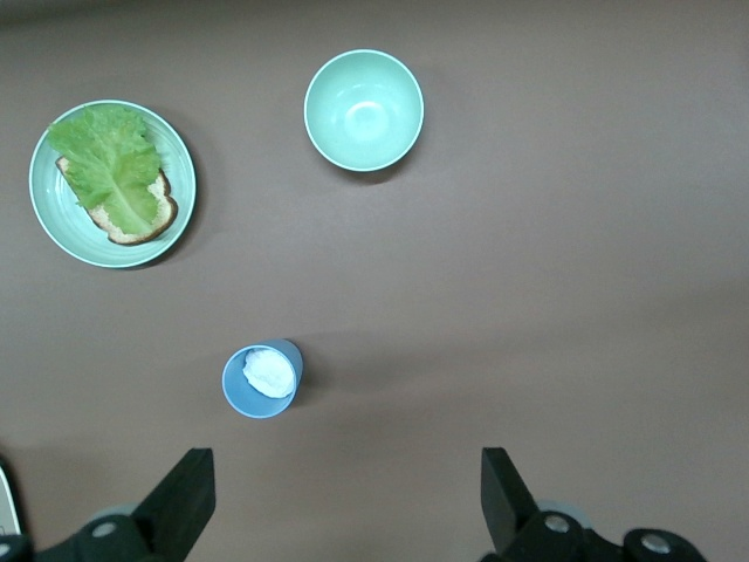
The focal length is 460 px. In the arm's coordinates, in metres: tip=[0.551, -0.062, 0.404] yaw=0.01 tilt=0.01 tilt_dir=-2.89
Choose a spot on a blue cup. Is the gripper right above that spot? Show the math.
Blue cup: at (248, 401)
Spot straight below the gripper: (373, 305)
Error right in the image: about -0.141 m
Error up in the image: about -0.096 m
Image right, in the arm's axes = (cos(yaw), sin(yaw)) = (cos(0.01), sin(0.01)) = (1.000, 0.010)
Image up, in the arm's axes = (-sin(yaw), cos(yaw)) = (-0.010, 1.000)
Move = error right * image right + error up * image up = -0.141 * (1.000, 0.010) + (-0.096) * (-0.010, 1.000) = (-0.140, -0.097) m
New position = tip + move = (0.551, -0.062) + (-0.140, -0.097) = (0.411, -0.159) m
Distance to move = sqrt((-0.140)^2 + (-0.097)^2) = 0.170 m
Lined up (within 0.02 m)? 0.170 >= 0.02, so no
